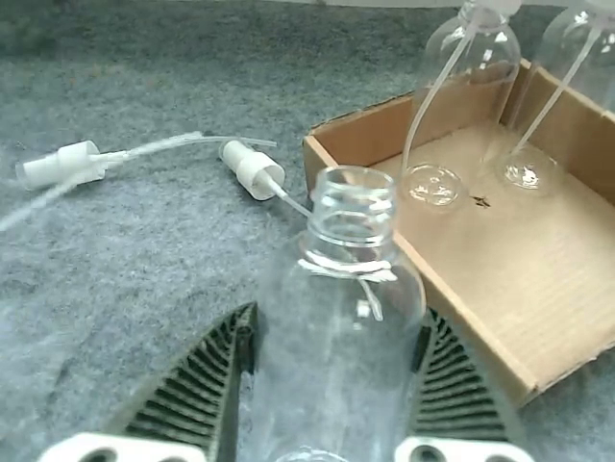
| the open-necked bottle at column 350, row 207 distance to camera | 101 millimetres |
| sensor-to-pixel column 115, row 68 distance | 336 millimetres |
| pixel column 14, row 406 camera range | 178 millimetres |
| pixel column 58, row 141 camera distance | 283 millimetres |
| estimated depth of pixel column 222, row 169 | 267 millimetres |
